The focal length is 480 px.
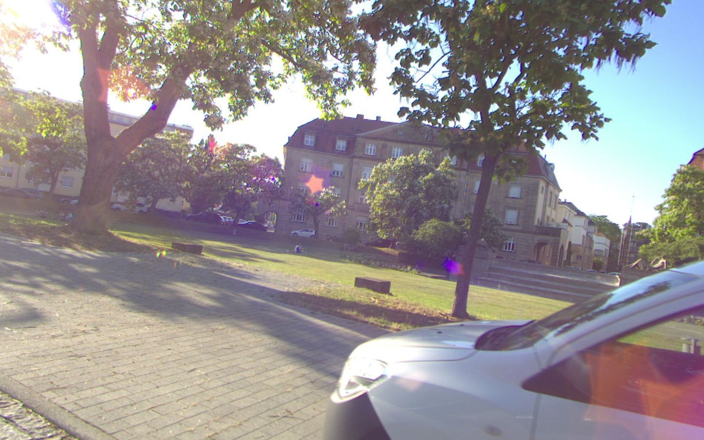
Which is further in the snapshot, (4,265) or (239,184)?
(239,184)

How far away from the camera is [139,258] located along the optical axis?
39.2ft

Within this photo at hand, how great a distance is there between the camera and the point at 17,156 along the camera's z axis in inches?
857

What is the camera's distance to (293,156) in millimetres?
80148

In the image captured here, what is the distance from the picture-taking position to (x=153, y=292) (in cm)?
801

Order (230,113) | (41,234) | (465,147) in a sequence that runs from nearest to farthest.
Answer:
(465,147), (41,234), (230,113)

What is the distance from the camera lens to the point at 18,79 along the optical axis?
21.8 metres

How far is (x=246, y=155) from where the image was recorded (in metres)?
59.8

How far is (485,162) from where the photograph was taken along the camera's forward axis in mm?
8436

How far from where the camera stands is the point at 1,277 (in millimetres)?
7823

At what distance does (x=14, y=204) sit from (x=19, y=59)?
4253cm

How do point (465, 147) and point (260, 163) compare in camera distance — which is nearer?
point (465, 147)

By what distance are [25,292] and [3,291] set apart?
26 centimetres

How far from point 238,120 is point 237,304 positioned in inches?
485

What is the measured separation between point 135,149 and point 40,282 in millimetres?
7635

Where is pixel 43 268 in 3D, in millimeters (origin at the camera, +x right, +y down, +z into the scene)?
(-5761, 881, 9068)

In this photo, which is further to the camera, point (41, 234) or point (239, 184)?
point (239, 184)

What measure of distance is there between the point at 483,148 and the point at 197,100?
335 inches

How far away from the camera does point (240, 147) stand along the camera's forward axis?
5870cm

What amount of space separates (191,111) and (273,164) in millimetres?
50017

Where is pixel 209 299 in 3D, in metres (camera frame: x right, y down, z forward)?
(-2.36, 1.27, 7.98)

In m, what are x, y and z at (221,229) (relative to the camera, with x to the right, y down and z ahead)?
(-15.78, 1.16, 58.53)

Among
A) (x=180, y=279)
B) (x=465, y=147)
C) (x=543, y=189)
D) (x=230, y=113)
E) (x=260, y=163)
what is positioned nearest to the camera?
(x=465, y=147)
